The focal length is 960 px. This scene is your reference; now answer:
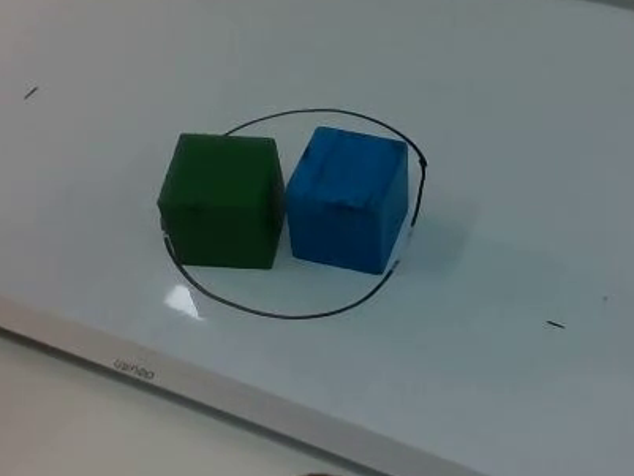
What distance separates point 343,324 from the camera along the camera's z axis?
18.80 inches

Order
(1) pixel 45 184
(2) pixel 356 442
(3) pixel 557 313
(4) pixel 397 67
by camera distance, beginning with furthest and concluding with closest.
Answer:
1. (4) pixel 397 67
2. (1) pixel 45 184
3. (3) pixel 557 313
4. (2) pixel 356 442

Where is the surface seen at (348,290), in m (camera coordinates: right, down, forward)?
(0.016, 0.027, 0.492)

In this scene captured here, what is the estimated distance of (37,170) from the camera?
1.889ft

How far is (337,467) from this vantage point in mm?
429

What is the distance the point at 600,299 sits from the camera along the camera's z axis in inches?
18.60

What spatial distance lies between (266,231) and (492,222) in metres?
0.123

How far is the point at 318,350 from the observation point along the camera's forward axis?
469 mm

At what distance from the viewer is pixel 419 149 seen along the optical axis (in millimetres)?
559

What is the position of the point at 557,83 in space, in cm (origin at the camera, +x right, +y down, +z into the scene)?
(14.7, -9.5, 58.8)

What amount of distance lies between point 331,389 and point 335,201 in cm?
9.0

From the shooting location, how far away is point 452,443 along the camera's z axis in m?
0.426

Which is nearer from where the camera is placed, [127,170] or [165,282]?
[165,282]

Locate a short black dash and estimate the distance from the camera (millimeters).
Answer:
[554,324], 465 millimeters

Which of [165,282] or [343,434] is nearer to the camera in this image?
[343,434]

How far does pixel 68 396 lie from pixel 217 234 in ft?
0.344

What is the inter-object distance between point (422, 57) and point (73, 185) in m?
0.228

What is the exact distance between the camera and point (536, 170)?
0.539 meters
